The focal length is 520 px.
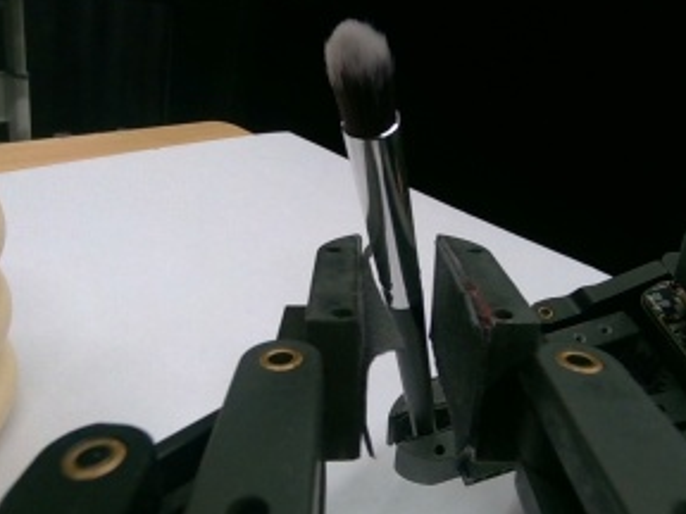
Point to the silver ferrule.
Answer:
(384, 198)

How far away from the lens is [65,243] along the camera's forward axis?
31.2cm

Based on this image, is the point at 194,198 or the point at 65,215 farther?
the point at 194,198

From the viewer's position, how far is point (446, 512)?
215 millimetres

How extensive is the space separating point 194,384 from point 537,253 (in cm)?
34.3

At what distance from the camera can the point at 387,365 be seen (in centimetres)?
28.8

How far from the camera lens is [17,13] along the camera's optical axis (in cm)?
139.0

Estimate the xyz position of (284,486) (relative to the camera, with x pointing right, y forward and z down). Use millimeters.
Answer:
(-6, 51, 23)

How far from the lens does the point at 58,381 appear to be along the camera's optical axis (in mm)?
223

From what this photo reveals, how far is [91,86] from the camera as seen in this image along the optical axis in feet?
6.489

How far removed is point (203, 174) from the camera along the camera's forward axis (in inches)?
17.56

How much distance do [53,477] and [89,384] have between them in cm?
19.5

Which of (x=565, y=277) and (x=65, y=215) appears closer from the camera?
(x=65, y=215)

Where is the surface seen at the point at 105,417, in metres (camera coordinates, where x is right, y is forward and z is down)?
(-0.098, 0.214, 0.067)

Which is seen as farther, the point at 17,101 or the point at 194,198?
the point at 17,101

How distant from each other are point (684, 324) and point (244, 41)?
1.403 meters

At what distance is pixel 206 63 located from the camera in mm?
1373

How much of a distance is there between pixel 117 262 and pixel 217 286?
6.1 centimetres
